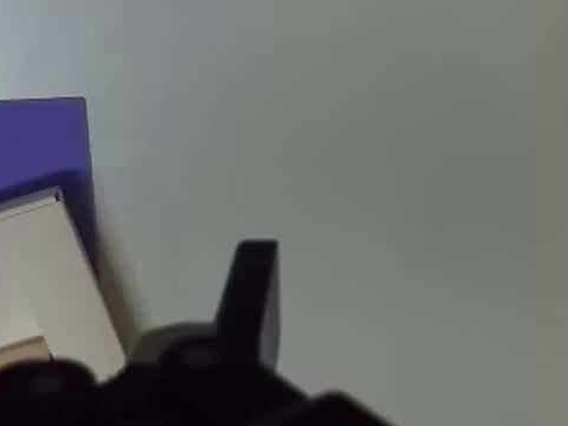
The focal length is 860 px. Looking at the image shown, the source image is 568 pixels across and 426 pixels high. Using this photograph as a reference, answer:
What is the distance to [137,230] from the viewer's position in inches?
19.56

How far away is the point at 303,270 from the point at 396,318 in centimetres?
7.2

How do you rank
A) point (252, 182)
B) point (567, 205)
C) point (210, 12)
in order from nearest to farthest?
point (210, 12), point (252, 182), point (567, 205)

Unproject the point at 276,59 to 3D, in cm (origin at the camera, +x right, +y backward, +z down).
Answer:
(-0.4, -47.2, -8.5)

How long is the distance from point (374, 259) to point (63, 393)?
43.0 centimetres

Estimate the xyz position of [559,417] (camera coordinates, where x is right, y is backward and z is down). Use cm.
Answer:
(19.6, -60.4, 14.5)

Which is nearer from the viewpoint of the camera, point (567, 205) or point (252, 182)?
point (252, 182)

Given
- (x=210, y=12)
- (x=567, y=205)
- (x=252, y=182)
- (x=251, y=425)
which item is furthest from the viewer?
(x=567, y=205)

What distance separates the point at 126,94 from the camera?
1.531 feet

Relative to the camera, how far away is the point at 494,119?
50.8cm

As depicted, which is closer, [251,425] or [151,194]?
[251,425]

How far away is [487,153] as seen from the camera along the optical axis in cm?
51.6

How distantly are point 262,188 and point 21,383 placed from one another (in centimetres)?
39.3

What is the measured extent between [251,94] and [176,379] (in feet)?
1.233

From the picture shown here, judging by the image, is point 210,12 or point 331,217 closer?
point 210,12

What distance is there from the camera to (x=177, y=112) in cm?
47.5

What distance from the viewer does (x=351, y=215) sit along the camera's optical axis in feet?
1.693

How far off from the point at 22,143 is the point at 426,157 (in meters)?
0.227

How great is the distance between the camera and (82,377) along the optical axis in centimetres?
11.4

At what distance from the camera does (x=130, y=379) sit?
12.1cm

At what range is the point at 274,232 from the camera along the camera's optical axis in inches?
20.16

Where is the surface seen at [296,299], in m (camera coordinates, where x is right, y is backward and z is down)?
(0.008, -0.531, 0.053)

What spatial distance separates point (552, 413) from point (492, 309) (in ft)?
0.339
